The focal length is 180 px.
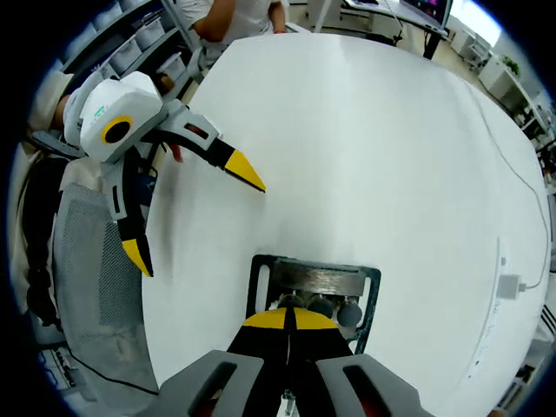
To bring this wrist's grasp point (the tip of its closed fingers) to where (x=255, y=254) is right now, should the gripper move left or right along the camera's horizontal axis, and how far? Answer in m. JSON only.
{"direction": "left", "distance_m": 0.038}

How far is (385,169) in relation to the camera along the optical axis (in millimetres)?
193

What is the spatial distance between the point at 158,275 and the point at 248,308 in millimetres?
142

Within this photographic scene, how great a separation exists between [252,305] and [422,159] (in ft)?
0.918

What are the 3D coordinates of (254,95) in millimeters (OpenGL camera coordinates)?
(-51, 195, -234)

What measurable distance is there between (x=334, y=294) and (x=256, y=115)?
0.780 feet

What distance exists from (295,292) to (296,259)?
0.157 ft

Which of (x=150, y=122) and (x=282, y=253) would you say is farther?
(x=282, y=253)

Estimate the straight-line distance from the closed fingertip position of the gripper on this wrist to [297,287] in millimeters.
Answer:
18

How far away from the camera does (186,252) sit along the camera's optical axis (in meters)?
0.203

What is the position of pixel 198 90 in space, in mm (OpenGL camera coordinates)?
(-172, 251, -257)

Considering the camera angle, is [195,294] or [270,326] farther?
[195,294]

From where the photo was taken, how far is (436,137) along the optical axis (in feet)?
0.629

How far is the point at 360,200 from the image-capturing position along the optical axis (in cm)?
19.1

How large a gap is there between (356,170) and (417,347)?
0.798 feet

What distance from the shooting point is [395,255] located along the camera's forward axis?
17.7 centimetres

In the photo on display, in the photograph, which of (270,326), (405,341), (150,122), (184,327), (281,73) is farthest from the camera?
(281,73)

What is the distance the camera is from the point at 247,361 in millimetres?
49

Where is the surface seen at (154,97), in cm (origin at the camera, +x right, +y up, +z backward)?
(-10.6, 9.8, -9.2)

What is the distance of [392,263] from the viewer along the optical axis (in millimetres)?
176

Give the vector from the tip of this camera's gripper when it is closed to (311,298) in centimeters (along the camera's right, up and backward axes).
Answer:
(1.5, 0.1, -1.0)

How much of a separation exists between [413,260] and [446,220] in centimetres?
7.6

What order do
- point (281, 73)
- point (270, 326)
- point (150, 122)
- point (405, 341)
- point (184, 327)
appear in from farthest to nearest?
point (281, 73), point (184, 327), point (405, 341), point (150, 122), point (270, 326)

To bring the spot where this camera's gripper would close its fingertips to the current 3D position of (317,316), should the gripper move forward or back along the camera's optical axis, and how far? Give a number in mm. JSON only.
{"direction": "back", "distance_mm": 32}

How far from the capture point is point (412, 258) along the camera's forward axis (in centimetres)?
17.4

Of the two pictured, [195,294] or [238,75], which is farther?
[238,75]

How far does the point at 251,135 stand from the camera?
219 millimetres
